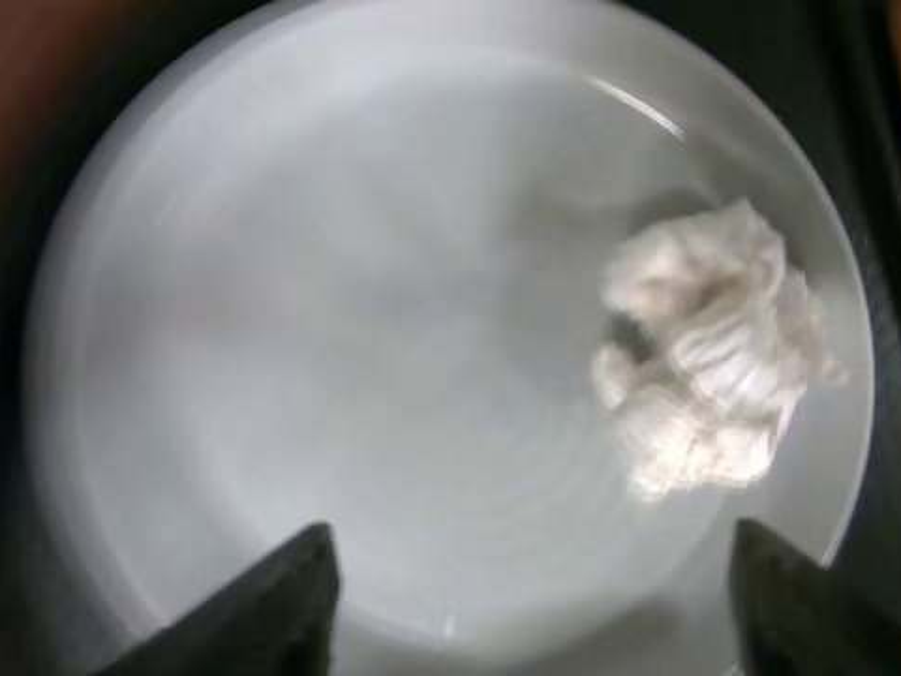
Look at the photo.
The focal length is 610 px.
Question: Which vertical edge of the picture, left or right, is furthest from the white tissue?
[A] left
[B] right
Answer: [A]

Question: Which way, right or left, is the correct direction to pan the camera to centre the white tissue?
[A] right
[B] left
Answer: [A]

